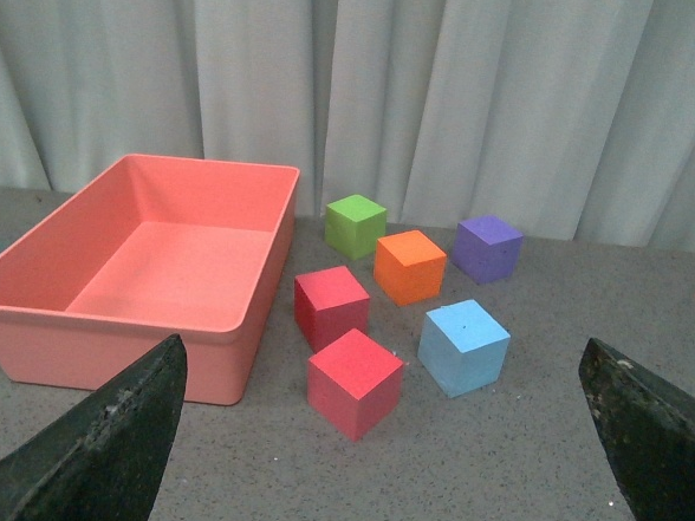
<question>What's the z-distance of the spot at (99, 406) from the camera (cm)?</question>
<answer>7.3 cm</answer>
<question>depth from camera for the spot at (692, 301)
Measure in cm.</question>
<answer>61.5 cm</answer>
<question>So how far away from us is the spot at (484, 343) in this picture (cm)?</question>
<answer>42.8 cm</answer>
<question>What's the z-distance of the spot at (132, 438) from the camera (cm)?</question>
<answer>7.6 cm</answer>
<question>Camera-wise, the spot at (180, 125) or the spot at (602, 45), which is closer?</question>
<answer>The spot at (602, 45)</answer>
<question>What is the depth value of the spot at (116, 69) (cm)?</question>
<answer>64.7 cm</answer>
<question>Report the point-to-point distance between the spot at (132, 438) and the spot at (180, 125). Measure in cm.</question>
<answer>70.7 cm</answer>
